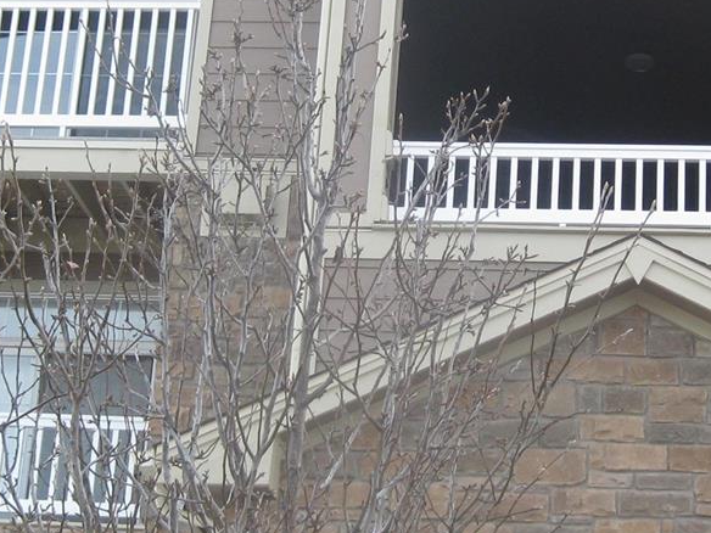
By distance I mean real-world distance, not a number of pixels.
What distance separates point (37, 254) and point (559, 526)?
240 inches

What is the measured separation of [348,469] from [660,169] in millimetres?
3883

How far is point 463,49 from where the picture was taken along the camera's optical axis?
1473cm

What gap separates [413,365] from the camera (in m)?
7.06

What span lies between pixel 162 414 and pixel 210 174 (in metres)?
1.42

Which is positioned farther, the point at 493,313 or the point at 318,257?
the point at 493,313

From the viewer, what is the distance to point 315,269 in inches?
274

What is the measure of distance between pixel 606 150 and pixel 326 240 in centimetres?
190

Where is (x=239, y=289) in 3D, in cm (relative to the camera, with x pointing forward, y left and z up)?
(792, 50, -10)

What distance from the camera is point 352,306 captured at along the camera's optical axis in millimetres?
10558

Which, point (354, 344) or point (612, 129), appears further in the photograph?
point (612, 129)

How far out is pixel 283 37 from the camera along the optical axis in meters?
7.87

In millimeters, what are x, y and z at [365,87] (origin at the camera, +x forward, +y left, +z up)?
(11589, -67, 1139)

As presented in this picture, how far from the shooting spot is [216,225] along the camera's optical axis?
6.81 metres

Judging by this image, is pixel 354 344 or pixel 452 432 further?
pixel 354 344

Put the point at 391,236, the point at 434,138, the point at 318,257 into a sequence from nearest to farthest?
1. the point at 318,257
2. the point at 391,236
3. the point at 434,138

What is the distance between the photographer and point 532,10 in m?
14.3

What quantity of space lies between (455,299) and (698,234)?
9.09ft

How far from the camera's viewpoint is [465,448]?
772 centimetres

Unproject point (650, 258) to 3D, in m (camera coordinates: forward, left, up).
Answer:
(8.88, -1.45, 0.04)

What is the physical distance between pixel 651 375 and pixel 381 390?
150 centimetres

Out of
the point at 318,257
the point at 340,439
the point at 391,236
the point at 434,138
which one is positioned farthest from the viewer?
the point at 434,138

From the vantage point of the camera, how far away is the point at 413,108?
582 inches
